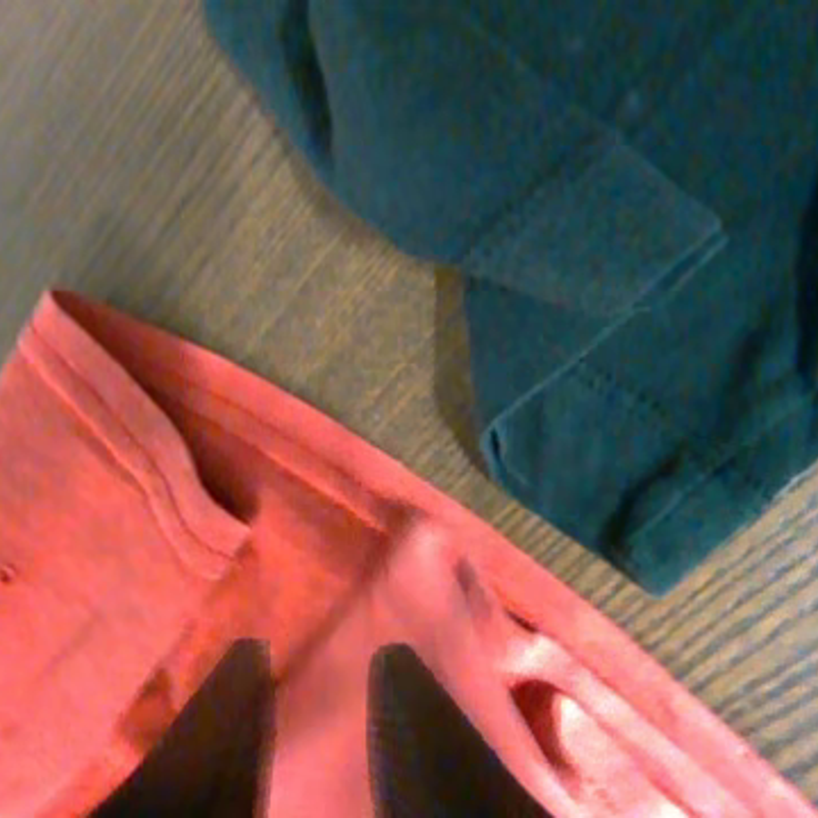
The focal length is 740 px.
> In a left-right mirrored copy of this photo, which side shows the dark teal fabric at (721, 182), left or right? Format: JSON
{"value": "left"}
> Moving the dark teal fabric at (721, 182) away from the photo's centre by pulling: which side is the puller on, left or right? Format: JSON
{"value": "right"}
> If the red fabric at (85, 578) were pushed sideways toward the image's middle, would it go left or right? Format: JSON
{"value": "right"}
